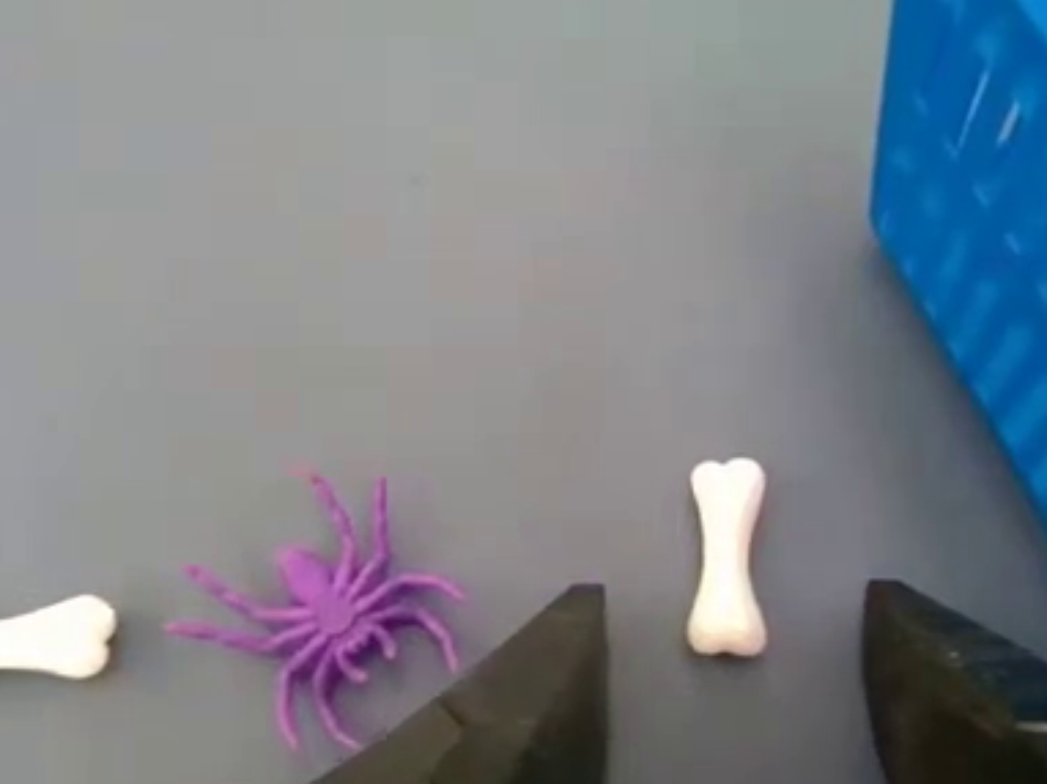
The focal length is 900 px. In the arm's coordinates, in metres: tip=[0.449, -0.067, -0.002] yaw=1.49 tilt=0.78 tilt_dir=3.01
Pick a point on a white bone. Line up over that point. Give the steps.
White bone: at (727, 552)
Spot straight below the gripper: (739, 636)
Gap right in the image ≈ -0.001 m
Gap up in the image ≈ 0.010 m
Image right, in the arm's axes = (cos(yaw), sin(yaw)) = (cos(1.49), sin(1.49)) = (0.081, 0.997)
Image up, in the arm's axes = (-sin(yaw), cos(yaw)) = (-0.997, 0.081)
Move = gap right × image right + gap up × image up = -0.001 × (0.081, 0.997) + 0.010 × (-0.997, 0.081) = (-0.010, 0.000) m
Goal = tip + move = (0.449, -0.067) + (-0.010, 0.000) = (0.439, -0.067) m
Distance to move = √((-0.010)² + 0.000²) = 0.010 m
Lined up before the move (within 0.02 m)? 0.010 < 0.02, so yes
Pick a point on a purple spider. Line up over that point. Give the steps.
Purple spider: at (322, 623)
Spot straight below the gripper: (739, 636)
Gap right in the image ≈ -0.049 m
Gap up in the image ≈ 0.000 m
Image right, in the arm's axes = (cos(yaw), sin(yaw)) = (cos(1.49), sin(1.49)) = (0.081, 0.997)
Image up, in the arm's axes = (-sin(yaw), cos(yaw)) = (-0.997, 0.081)
Move = gap right × image right + gap up × image up = -0.049 × (0.081, 0.997) + 0.000 × (-0.997, 0.081) = (-0.004, -0.049) m
Goal = tip + move = (0.449, -0.067) + (-0.004, -0.049) = (0.445, -0.116) m
Distance to move = √((-0.004)² + (-0.049)²) = 0.049 m
Lined up before the move (within 0.02 m)? 0.049 ≥ 0.02, so no
